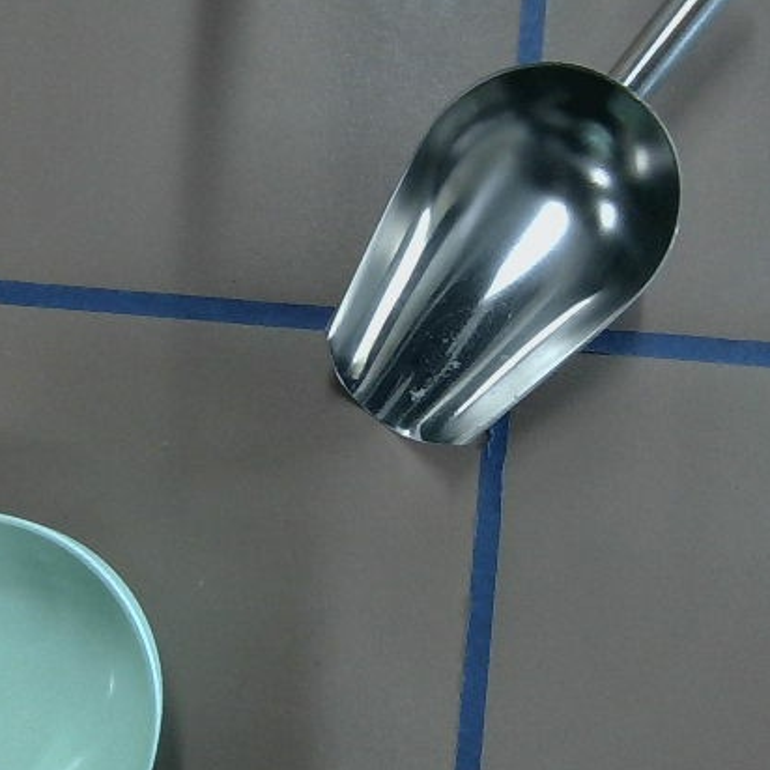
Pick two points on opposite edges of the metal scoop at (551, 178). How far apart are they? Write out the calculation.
Real span ≈ 9.4 cm
Opposite edges: (439, 118), (671, 242)
Span in the image = √((671 - 439)² + (242 - 118)²) = 263 px
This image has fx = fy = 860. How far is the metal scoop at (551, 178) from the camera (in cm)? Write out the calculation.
Depth = focal length · real span / span in the image = 860 · 9.4 / 263 = 30.7 cm
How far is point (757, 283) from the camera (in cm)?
34.3
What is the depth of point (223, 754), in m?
0.348
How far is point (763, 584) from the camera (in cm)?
33.8
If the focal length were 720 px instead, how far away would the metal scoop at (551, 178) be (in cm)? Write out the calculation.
Depth = focal length · real span / span in the image = 720 · 9.4 / 263 = 25.7 cm
